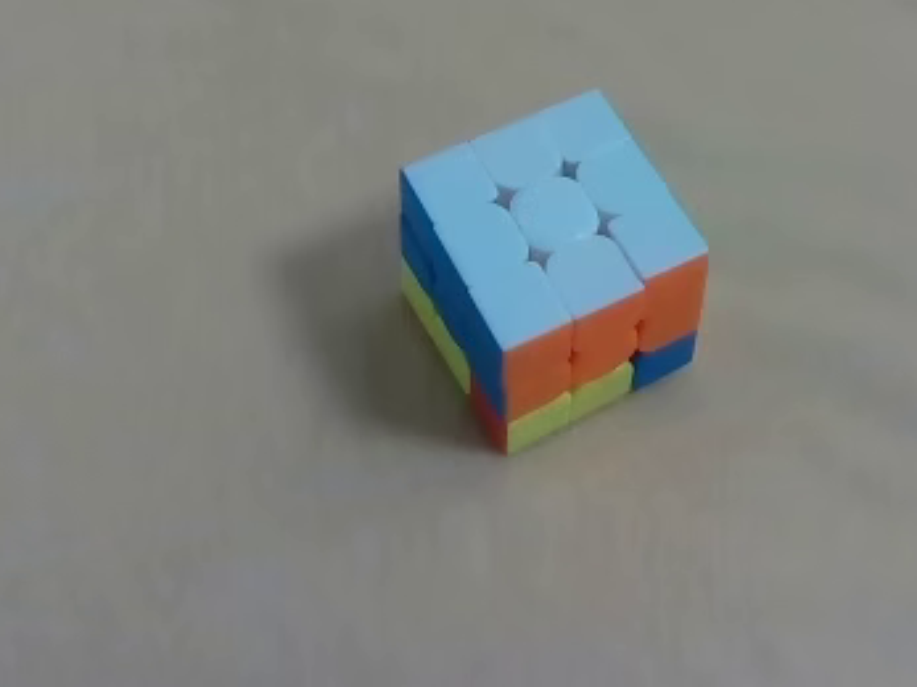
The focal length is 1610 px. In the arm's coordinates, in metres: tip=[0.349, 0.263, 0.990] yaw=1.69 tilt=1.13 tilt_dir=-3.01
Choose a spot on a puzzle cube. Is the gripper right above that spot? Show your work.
Puzzle cube: pixel (548, 273)
Where the gripper would land: below the image
Error right in the image ≈ 0.012 m
Error up in the image ≈ 0.155 m
Image right, in the arm's axes = (cos(yaw), sin(yaw)) = (cos(1.69), sin(1.69)) = (-0.119, 0.993)
Image up, in the arm's axes = (-sin(yaw), cos(yaw)) = (-0.993, -0.119)
Move = error right × image right + error up × image up = 0.012 × (-0.119, 0.993) + 0.155 × (-0.993, -0.119) = (-0.155, -0.007) m
Target = tip + move = (0.349, 0.263) + (-0.155, -0.007) = (0.194, 0.256) m
Length of the move = √((-0.155)² + (-0.007)²) = 0.155 m
Lined up (within 0.02 m)? 0.155 ≥ 0.02, so no
